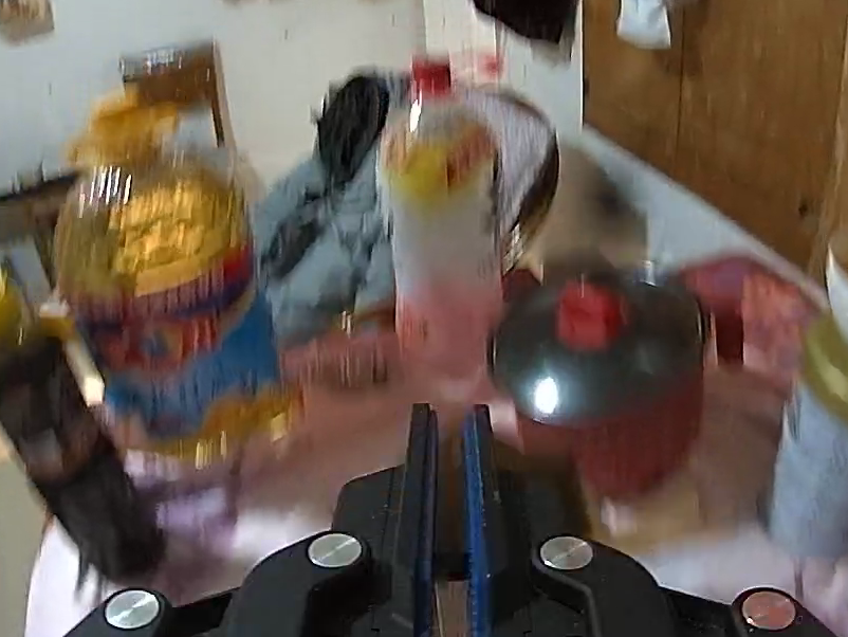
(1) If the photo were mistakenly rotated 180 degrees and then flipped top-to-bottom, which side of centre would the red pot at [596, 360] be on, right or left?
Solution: left
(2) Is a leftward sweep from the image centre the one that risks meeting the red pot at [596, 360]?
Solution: no
